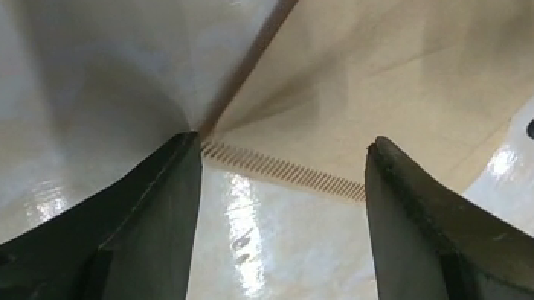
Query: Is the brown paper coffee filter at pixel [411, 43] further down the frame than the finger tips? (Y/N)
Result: N
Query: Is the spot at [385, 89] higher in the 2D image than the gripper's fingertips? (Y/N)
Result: Y
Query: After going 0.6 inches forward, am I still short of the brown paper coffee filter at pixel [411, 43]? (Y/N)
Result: Y
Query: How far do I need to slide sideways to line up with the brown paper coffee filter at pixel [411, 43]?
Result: 37 millimeters to the right
